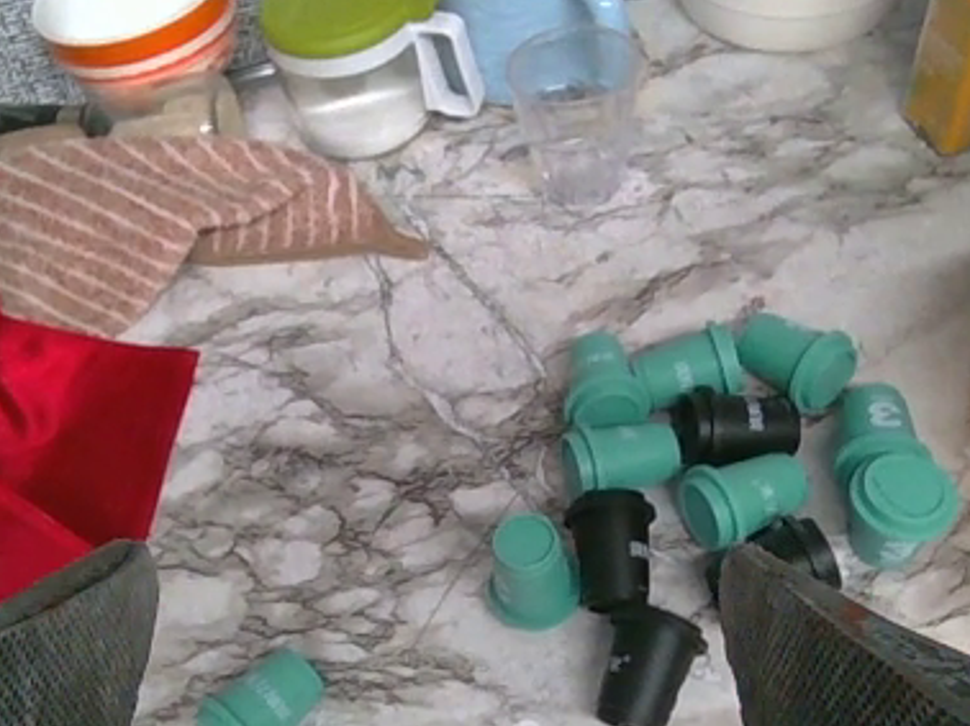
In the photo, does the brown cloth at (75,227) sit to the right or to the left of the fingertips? Left.
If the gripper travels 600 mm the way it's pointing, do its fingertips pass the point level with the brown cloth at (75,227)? Yep.
